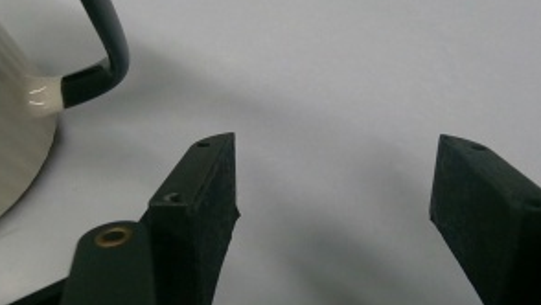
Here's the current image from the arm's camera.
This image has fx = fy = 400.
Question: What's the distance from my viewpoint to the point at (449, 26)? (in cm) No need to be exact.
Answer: approximately 17 centimetres

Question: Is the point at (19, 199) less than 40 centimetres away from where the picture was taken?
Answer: yes

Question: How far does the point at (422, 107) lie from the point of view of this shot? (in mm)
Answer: approximately 149 millimetres

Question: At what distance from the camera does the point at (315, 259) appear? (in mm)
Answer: approximately 126 millimetres

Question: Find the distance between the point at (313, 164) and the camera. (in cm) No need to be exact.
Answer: approximately 14 centimetres

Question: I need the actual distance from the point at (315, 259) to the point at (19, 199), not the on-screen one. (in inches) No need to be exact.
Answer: approximately 4 inches

